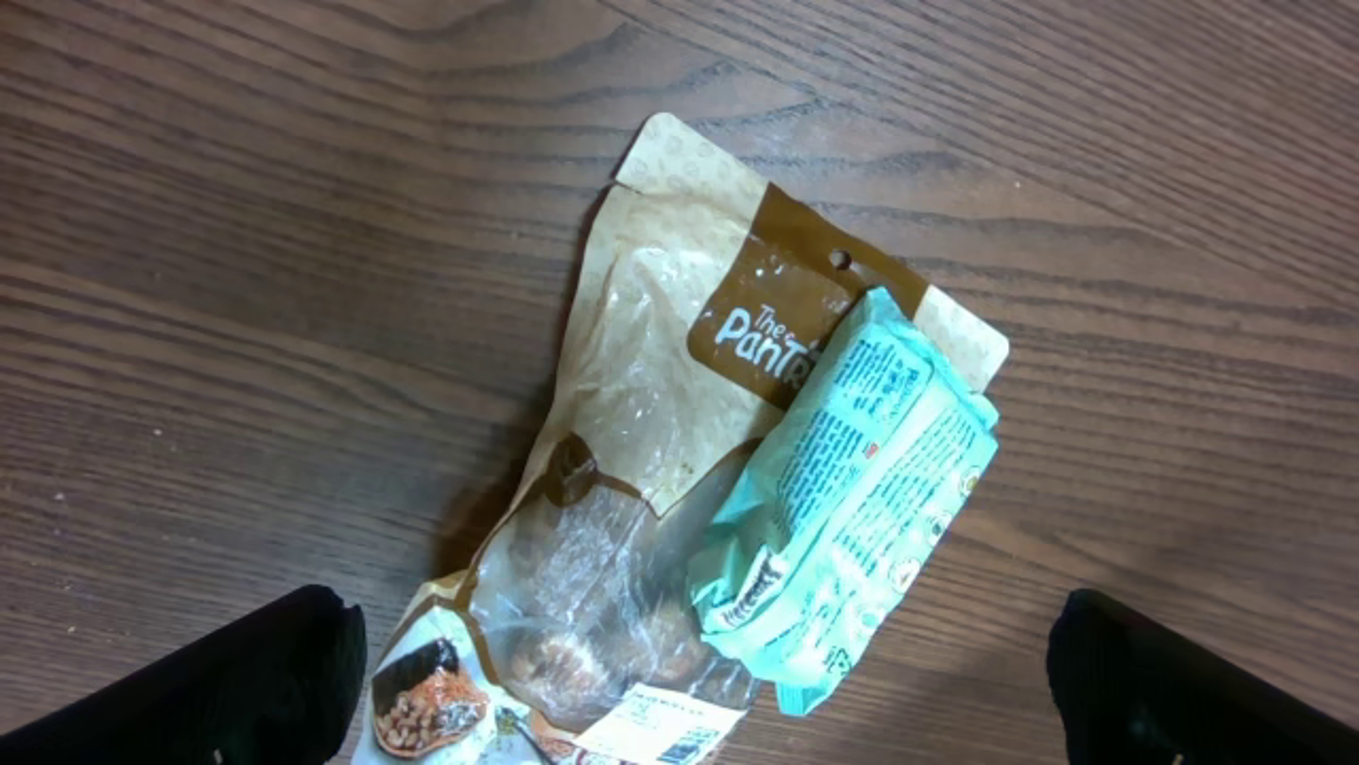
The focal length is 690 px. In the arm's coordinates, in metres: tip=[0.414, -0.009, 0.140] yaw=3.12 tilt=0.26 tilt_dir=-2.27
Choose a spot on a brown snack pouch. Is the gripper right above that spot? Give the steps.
Brown snack pouch: pixel (725, 277)
Going straight down, the gripper lands at: (614, 398)
Gap right in the image ≈ 0.035 m
Gap up in the image ≈ 0.035 m
Image right, in the arm's axes = (cos(yaw), sin(yaw)) = (cos(3.12), sin(3.12)) = (-1.000, 0.022)
Image up, in the arm's axes = (-sin(yaw), cos(yaw)) = (-0.022, -1.000)
Move = gap right × image right + gap up × image up = 0.035 × (-1.000, 0.022) + 0.035 × (-0.022, -1.000) = (-0.036, -0.034) m
Goal = tip + move = (0.414, -0.009) + (-0.036, -0.034) = (0.378, -0.043) m
Distance to move = √((-0.036)² + (-0.034)²) = 0.050 m
Lined up (within 0.02 m)? 0.050 ≥ 0.02, so no
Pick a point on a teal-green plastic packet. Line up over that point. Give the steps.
Teal-green plastic packet: pixel (841, 506)
Going straight down, the gripper lands at: (614, 398)
Gap right in the image ≈ 0.069 m
Gap up in the image ≈ -0.034 m
Image right, in the arm's axes = (cos(yaw), sin(yaw)) = (cos(3.12), sin(3.12)) = (-1.000, 0.022)
Image up, in the arm's axes = (-sin(yaw), cos(yaw)) = (-0.022, -1.000)
Move = gap right × image right + gap up × image up = 0.069 × (-1.000, 0.022) + (-0.034) × (-0.022, -1.000) = (-0.068, 0.036) m
Goal = tip + move = (0.414, -0.009) + (-0.068, 0.036) = (0.346, 0.027) m
Distance to move = √((-0.068)² + 0.036²) = 0.077 m
Lined up to begin with (within 0.02 m)? 0.077 ≥ 0.02, so no
